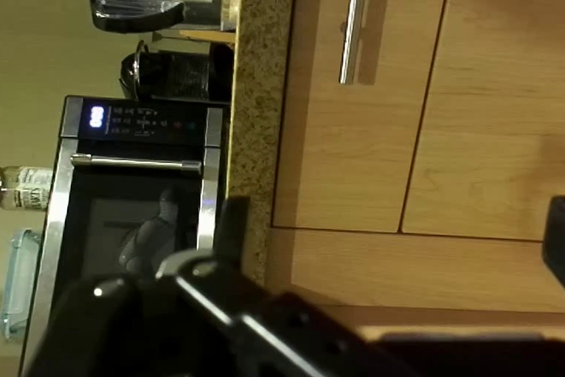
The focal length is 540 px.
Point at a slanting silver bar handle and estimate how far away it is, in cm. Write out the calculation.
Position in the image: (82, 160)
Endpoints: (71, 159), (202, 167)
Span in pixels = √((202 - 71)² + (167 - 159)²) = 131 px
Real span ≈ 21.0 cm
Depth = focal length · real span / span in pixels = 540 · 21.0 / 131 = 86.6 cm
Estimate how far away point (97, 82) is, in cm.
372.9
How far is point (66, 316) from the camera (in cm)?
9.8
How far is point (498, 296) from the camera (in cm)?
55.5
